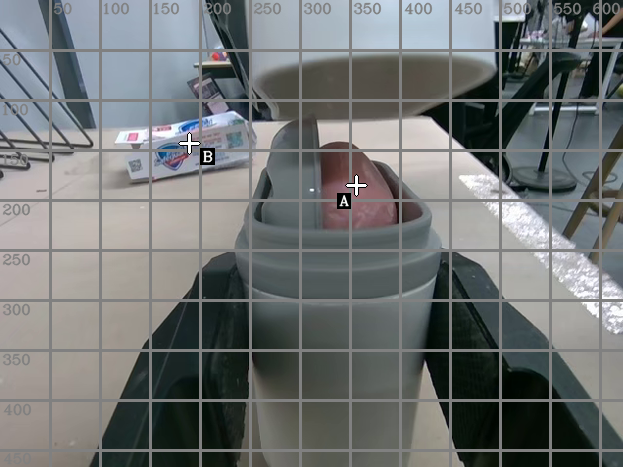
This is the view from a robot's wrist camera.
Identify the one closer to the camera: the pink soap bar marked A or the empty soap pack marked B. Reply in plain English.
Should be the pink soap bar.
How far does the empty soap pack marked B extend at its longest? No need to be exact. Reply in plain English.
0.12 m.
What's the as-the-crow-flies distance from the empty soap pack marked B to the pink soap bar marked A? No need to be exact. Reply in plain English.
Roughly 0.30 m in a straight line.
